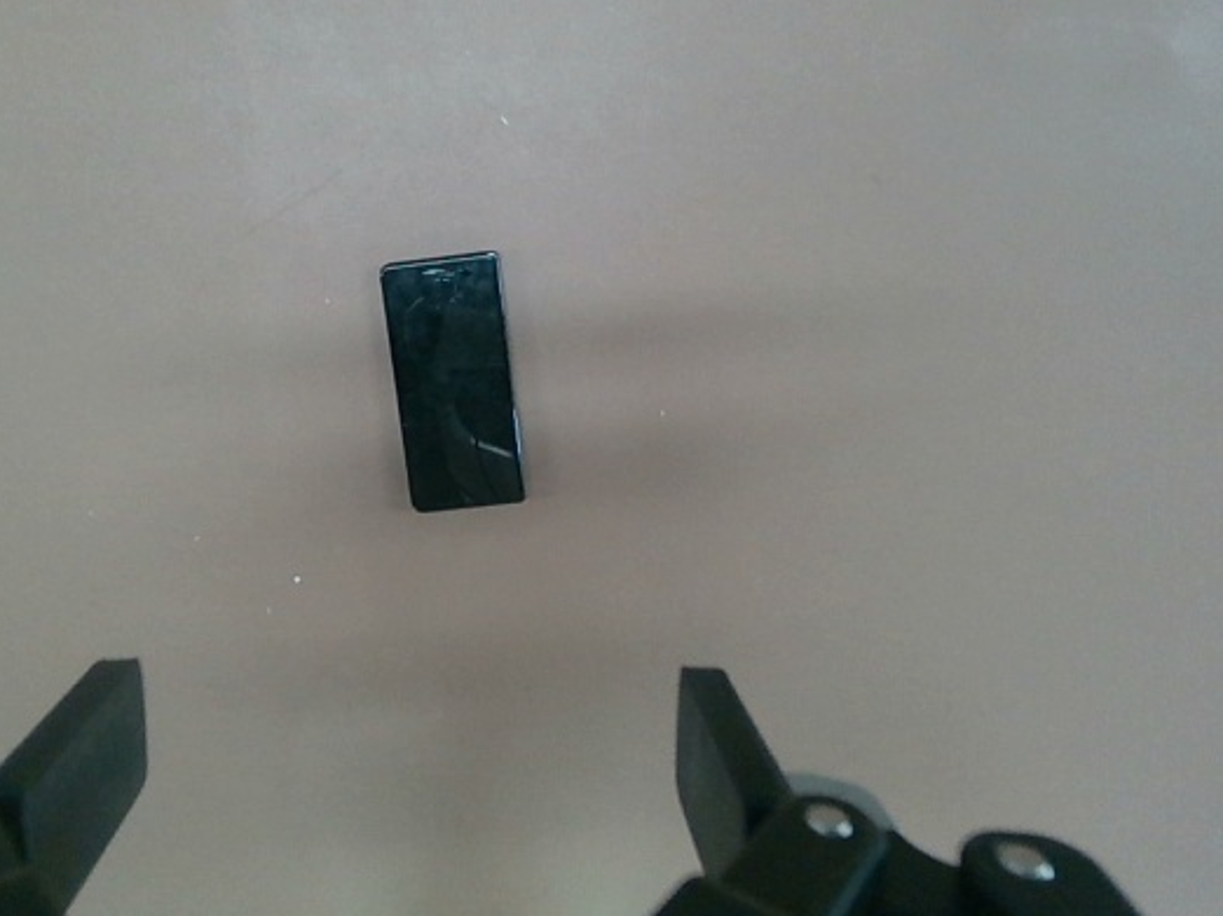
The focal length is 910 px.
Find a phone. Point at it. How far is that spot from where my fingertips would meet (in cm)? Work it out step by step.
Where the fingertips would meet: pixel (419, 687), depth ≈ 16.4 cm
Phone: pixel (451, 380), depth ≈ 55.4 cm
Ahead = object depth - fingertip depth = 55.4 - 16.4 = 39.0 cm
Right of the fingertips ≈ -0.6 cm
Down from the fingertips ≈ -4.6 cm
Straight-line distance = sqrt(ahead^2 + right^2 + down^2) = sqrt(39.0^2 + (-0.6)^2 + (-4.6)^2) = 39.3 cm
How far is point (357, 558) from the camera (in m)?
0.584
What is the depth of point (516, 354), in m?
0.560
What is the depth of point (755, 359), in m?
0.559
